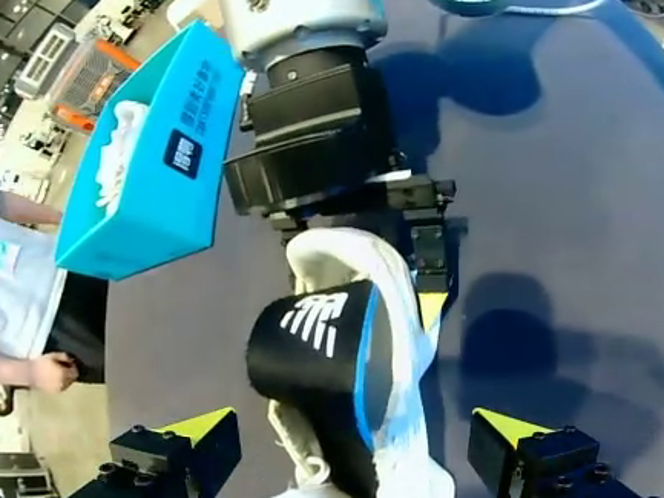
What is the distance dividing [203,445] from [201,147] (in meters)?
0.401

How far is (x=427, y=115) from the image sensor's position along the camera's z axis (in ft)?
0.998

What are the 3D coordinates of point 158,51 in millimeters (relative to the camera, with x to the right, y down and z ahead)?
(-319, -371, 450)

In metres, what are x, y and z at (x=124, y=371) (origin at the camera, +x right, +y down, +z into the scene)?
(-0.356, 0.191, 0.438)

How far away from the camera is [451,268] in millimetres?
249

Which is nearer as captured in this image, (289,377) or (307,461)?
(289,377)

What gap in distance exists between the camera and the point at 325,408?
0.131 metres

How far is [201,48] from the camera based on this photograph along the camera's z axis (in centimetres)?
40.8

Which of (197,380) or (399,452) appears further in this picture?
(197,380)

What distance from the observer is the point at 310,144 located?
130 mm

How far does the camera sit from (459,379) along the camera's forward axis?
219mm

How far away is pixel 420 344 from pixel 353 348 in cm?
8.1

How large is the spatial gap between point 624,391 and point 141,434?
29.1 centimetres

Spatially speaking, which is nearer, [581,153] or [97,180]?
[581,153]

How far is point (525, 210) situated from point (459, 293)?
9.1 cm

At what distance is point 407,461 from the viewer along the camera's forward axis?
0.142m

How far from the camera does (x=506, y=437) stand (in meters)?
0.068

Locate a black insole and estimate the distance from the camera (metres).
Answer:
(318, 353), 0.137 metres
